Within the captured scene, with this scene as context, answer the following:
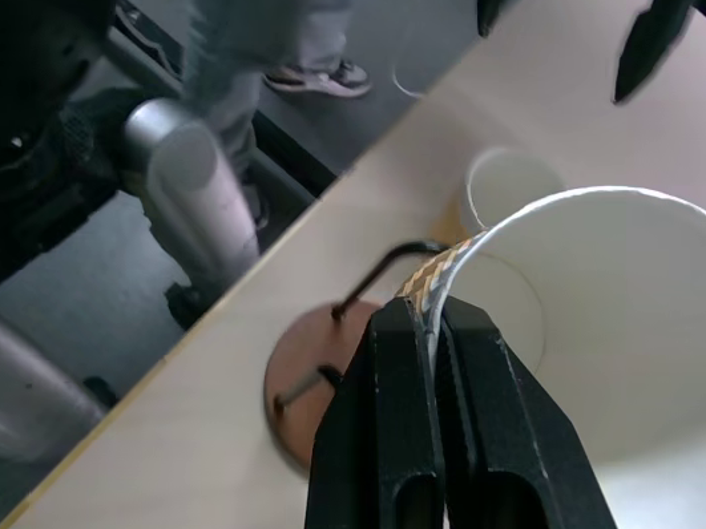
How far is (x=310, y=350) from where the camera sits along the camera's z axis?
306 mm

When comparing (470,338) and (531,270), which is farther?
(531,270)

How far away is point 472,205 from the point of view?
291 millimetres

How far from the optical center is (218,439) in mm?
280

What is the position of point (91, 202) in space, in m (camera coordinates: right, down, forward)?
(-0.211, -0.050, 0.426)

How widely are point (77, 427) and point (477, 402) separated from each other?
0.49 metres

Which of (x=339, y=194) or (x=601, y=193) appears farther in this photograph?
(x=339, y=194)

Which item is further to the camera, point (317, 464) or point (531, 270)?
point (531, 270)

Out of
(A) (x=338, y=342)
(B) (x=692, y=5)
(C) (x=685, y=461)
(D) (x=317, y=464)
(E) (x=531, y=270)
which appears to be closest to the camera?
(D) (x=317, y=464)

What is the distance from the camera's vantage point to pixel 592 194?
0.279 ft

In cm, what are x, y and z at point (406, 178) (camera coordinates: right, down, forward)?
(3.9, -6.1, 37.4)

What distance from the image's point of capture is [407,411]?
0.06 m

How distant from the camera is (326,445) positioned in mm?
65

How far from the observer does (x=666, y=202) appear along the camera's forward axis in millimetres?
85

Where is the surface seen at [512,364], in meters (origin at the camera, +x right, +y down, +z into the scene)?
(0.022, 0.014, 0.071)

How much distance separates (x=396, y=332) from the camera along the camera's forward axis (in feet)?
0.25

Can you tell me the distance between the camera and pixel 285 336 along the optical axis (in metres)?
0.30

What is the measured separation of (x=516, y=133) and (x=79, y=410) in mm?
442

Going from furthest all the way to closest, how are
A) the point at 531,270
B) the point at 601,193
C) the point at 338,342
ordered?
the point at 338,342, the point at 531,270, the point at 601,193

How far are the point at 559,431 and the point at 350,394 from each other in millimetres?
27

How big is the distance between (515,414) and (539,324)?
0.311 ft

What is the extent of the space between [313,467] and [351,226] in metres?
0.29

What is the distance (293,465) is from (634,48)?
10.67 inches
